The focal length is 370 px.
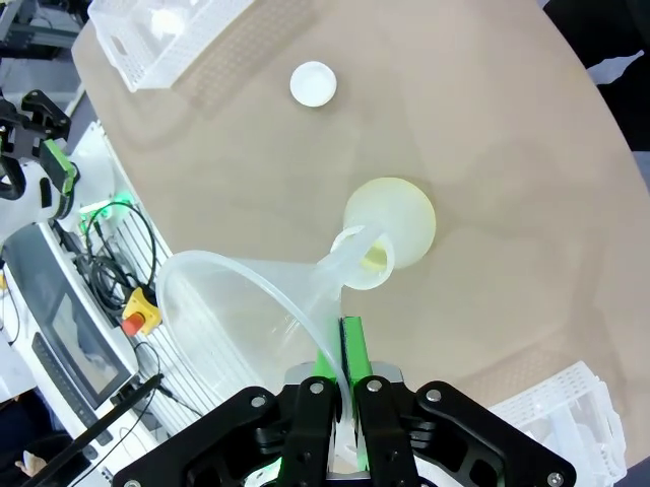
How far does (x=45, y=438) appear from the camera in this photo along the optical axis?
3.421 ft

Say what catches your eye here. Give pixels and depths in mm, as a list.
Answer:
- funnel (234, 295): 162 mm

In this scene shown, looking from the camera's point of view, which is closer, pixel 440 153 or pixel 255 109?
pixel 440 153

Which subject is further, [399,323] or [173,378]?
[173,378]

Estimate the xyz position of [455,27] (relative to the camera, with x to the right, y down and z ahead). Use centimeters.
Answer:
(14.4, -24.7, 34.2)

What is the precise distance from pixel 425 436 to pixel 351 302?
362 mm

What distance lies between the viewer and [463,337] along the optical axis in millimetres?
425

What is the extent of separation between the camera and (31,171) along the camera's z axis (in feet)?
1.68

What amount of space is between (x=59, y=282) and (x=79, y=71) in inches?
21.55

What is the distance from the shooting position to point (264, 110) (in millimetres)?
430

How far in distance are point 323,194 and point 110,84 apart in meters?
0.42

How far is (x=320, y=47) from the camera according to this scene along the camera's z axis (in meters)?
0.39

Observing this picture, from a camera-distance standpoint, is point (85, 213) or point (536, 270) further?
point (85, 213)

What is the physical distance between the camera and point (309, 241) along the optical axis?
45.5cm

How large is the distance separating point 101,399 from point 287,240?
81.9 cm

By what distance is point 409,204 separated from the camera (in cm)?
38.2

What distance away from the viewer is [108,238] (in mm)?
753

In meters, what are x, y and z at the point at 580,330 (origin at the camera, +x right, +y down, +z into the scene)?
(0.319, 0.102, 0.378)
